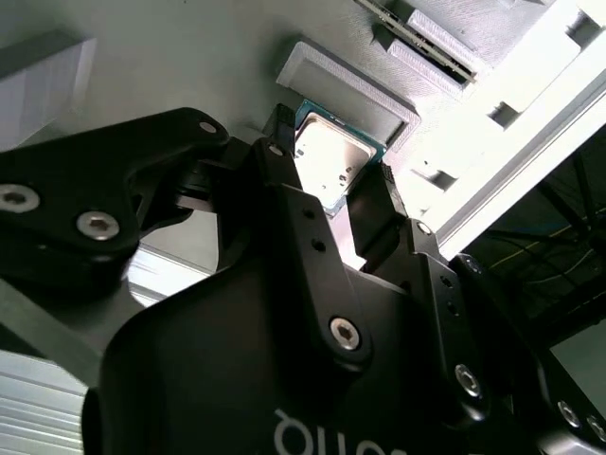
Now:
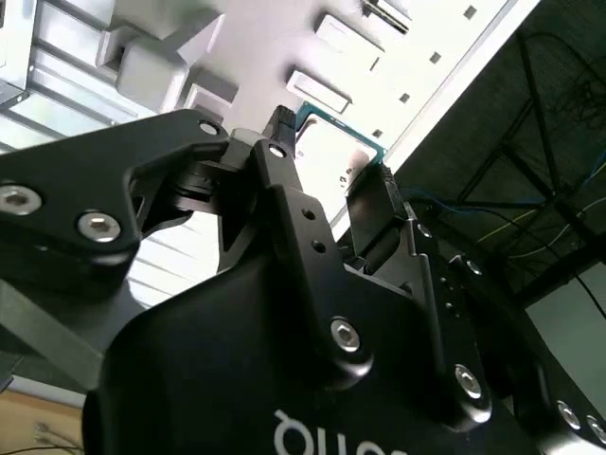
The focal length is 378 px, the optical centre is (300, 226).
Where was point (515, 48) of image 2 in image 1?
hidden
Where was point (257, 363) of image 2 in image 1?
on the gripper
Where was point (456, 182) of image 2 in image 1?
hidden
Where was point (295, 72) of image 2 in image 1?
hidden
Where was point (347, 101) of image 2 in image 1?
hidden
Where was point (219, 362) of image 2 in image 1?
on the gripper
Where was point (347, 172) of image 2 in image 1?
moved
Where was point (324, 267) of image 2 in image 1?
on the gripper
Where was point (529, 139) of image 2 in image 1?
hidden
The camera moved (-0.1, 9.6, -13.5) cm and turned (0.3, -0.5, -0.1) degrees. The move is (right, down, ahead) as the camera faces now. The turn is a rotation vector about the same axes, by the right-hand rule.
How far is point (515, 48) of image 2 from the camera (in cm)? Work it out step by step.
Same point in image 1: hidden, so can't triangulate
Depth by eye ≈ 105.7 cm
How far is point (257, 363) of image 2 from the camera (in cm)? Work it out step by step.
Same point in image 1: it moves with the camera, so can't triangulate
Depth by eye ≈ 6.4 cm
